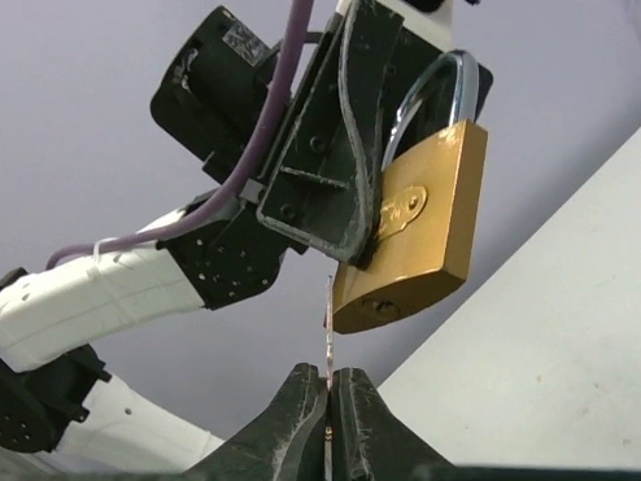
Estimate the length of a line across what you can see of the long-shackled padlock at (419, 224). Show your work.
True size ≈ 9.0 cm
Endpoints: (383, 325), (477, 68)
Size in pixels = √((477 - 383)² + (325 - 68)²) = 274 px
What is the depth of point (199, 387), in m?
0.807
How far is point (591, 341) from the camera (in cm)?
61.2
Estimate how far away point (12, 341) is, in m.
0.418
